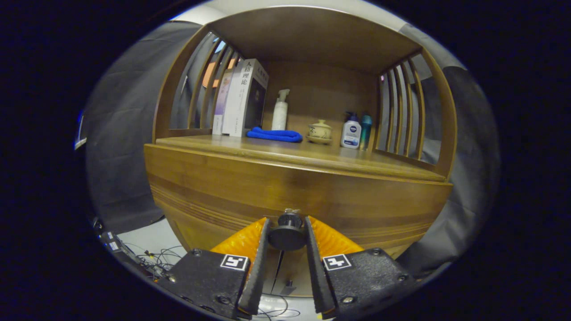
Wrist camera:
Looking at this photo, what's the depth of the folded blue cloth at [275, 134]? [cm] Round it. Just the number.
36

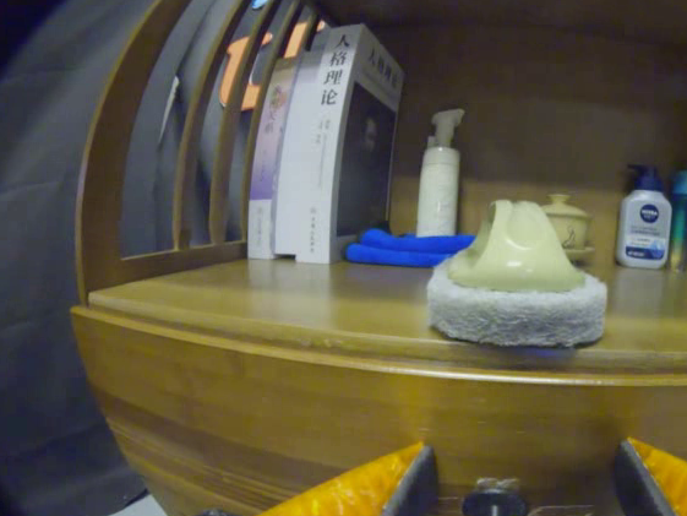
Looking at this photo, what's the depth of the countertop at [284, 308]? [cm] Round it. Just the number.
19

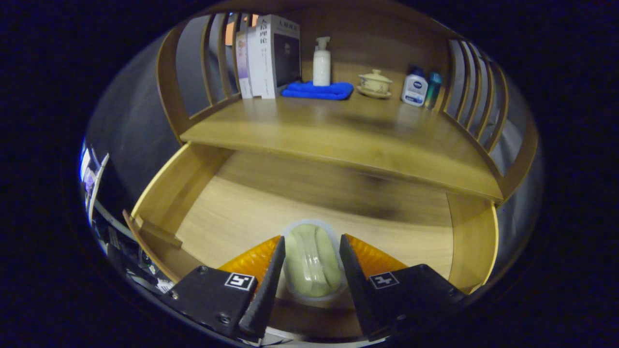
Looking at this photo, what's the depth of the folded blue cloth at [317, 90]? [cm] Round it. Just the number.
27

